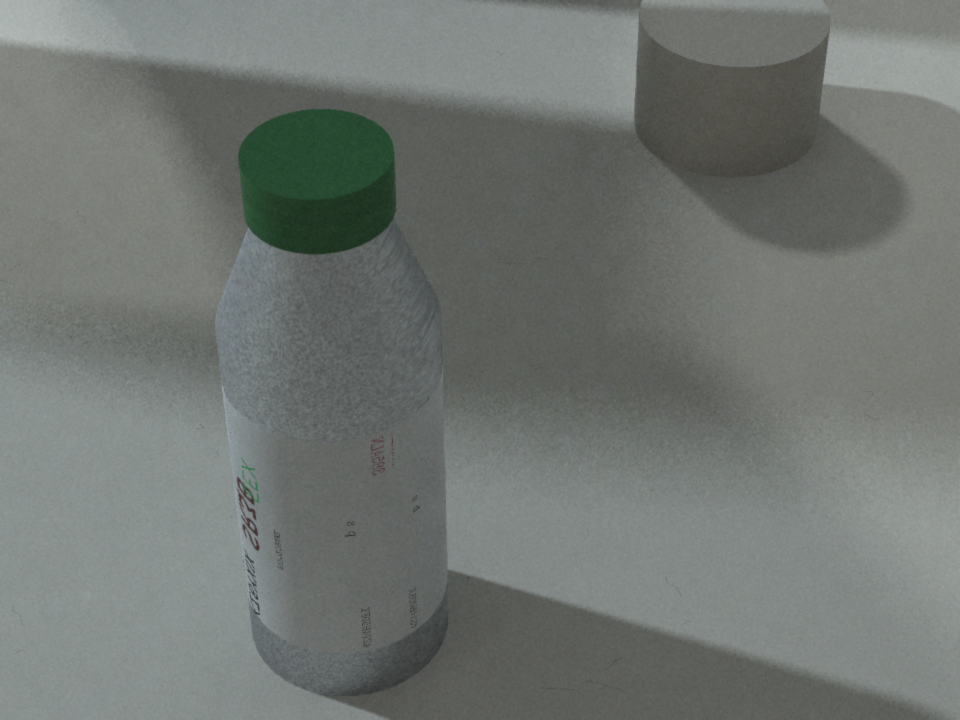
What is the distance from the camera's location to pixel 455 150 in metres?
0.618

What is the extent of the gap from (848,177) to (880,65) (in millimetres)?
64

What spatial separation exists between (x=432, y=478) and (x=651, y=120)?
8.43 inches

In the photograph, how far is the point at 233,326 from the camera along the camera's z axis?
402 mm

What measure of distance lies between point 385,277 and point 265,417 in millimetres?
39

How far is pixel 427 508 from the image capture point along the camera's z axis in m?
0.433

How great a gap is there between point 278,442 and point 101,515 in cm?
11.0

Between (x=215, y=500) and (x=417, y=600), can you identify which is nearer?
(x=417, y=600)

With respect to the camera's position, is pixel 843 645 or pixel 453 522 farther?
pixel 453 522

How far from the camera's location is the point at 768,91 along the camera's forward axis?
58.8 cm

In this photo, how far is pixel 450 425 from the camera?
1.724ft

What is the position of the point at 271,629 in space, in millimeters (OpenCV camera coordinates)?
(-47, 61, 452)

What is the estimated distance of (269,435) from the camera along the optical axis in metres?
0.408

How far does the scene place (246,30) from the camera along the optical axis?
67.1 centimetres

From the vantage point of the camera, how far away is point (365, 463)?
1.349 feet

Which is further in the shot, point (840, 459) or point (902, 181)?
point (902, 181)

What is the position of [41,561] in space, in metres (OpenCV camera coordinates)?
(-0.107, 0.049, 0.490)
